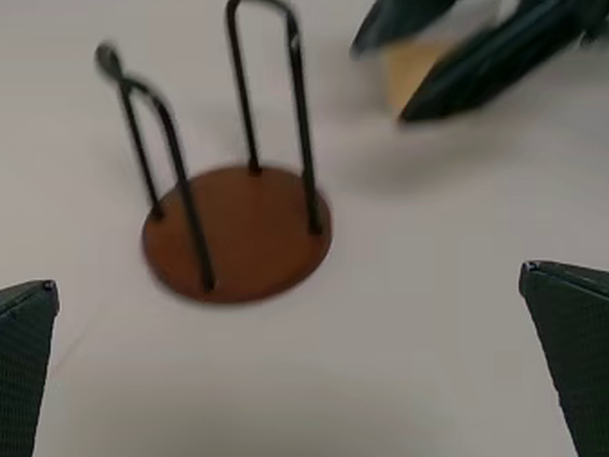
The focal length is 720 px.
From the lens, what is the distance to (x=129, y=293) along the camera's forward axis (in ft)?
1.133

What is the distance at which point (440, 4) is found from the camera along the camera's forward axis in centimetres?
36.7

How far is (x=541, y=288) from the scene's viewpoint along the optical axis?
0.105 metres

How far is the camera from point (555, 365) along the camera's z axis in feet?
0.336

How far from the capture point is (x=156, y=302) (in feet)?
1.117

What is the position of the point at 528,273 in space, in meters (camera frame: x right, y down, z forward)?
(0.032, 0.006, 0.108)

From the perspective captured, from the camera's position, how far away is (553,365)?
4.06 inches

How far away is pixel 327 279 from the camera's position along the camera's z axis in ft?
1.125

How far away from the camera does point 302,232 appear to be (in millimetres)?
354

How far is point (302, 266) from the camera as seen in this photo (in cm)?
33.8
